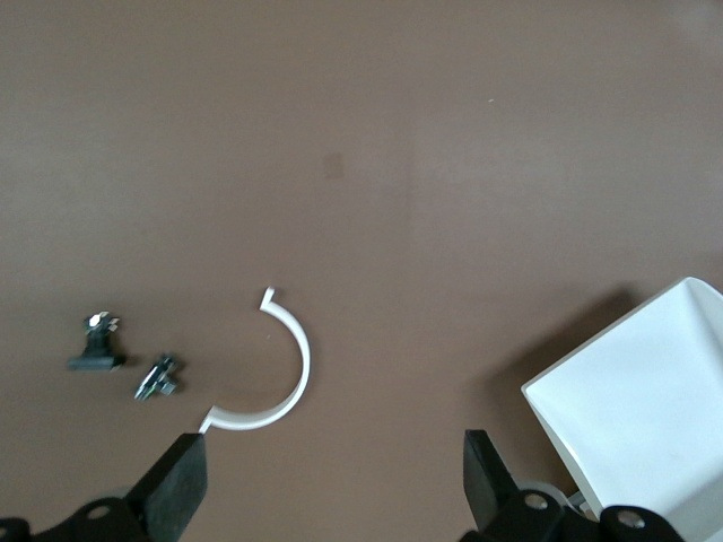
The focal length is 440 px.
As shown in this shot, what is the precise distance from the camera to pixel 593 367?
0.53m

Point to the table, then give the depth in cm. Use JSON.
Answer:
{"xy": [333, 498], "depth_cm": 57.9}

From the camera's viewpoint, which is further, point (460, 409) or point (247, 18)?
point (460, 409)

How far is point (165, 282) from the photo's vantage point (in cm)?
52.2

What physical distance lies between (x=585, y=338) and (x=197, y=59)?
23.88 inches

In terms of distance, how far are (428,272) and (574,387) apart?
0.22m

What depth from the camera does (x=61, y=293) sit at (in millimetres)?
509

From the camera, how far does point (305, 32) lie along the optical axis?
0.51m

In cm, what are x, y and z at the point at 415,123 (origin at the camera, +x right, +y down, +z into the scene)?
(6.1, -18.7, 53.6)

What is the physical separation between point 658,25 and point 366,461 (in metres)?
0.68

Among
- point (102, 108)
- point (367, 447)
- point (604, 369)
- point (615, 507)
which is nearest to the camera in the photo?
point (615, 507)

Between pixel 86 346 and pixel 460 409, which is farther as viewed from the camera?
pixel 460 409

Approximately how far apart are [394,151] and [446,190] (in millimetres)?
81

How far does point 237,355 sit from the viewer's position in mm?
542

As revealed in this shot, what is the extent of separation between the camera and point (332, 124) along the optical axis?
0.52 meters

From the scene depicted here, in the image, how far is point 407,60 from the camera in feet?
1.73

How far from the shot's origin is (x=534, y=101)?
0.55 meters

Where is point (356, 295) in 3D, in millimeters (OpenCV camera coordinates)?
(-11, 24, 552)
